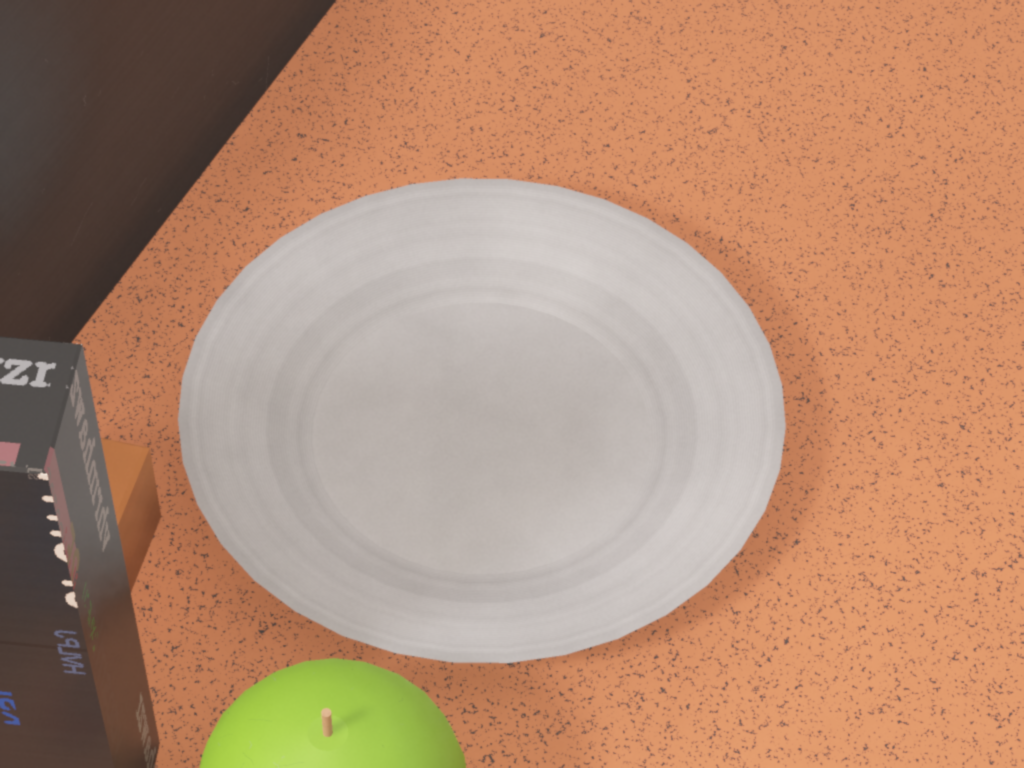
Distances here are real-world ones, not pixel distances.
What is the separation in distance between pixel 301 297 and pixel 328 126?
88 mm

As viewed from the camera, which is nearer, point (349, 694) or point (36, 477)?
point (36, 477)

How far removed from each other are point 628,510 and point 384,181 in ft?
0.517

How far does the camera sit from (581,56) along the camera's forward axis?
0.851 m

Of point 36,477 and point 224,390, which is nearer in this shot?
point 36,477

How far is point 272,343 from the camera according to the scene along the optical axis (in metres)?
0.753

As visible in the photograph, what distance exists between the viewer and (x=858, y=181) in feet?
2.680

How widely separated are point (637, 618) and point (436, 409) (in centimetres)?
10.5

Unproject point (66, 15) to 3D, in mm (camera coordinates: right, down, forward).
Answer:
(-127, -105, 685)

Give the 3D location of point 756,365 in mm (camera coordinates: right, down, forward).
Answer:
(76, -6, 744)

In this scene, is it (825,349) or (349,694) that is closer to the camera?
(349,694)

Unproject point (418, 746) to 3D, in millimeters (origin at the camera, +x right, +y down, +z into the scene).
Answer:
(-24, 92, 613)

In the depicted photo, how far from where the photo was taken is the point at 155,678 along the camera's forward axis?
693 millimetres

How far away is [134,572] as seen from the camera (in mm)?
708

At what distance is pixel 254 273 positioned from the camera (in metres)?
0.761

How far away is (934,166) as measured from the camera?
0.822m

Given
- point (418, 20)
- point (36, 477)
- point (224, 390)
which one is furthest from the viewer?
point (418, 20)

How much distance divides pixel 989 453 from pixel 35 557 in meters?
0.329

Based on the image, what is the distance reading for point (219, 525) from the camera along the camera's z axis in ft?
2.304

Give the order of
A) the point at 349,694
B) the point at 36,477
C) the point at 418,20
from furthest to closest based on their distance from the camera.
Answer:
the point at 418,20
the point at 349,694
the point at 36,477

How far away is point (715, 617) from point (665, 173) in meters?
0.177

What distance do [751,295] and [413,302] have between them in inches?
4.35

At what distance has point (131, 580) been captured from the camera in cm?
70.7
